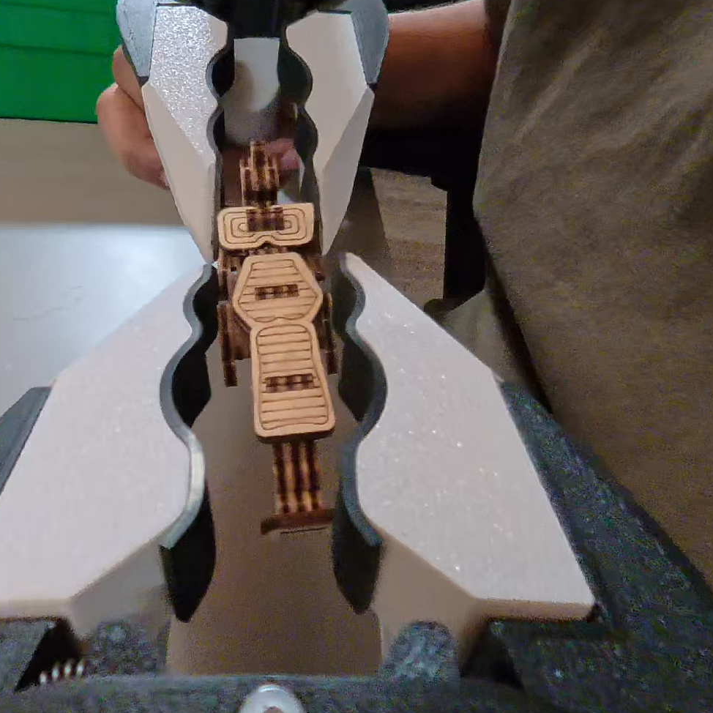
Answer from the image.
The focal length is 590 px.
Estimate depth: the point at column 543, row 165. approximately 0.221 m
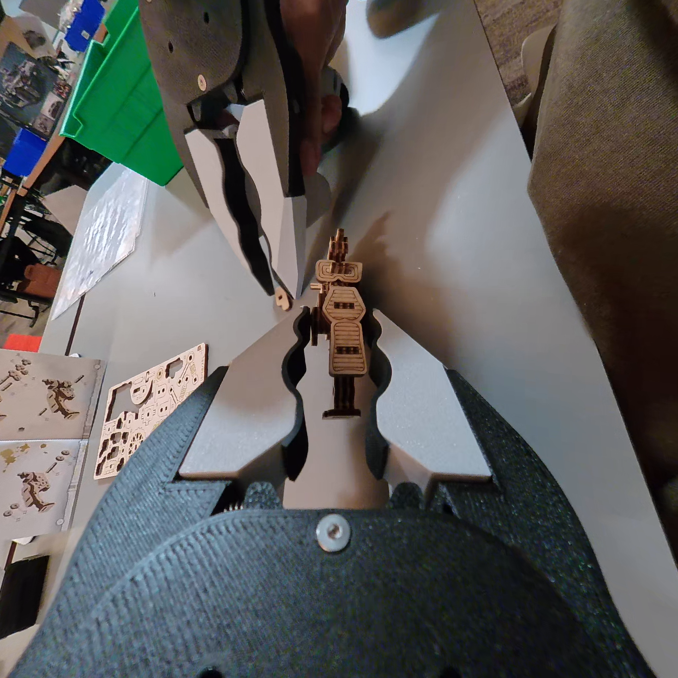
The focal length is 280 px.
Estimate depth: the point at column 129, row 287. approximately 0.362 m
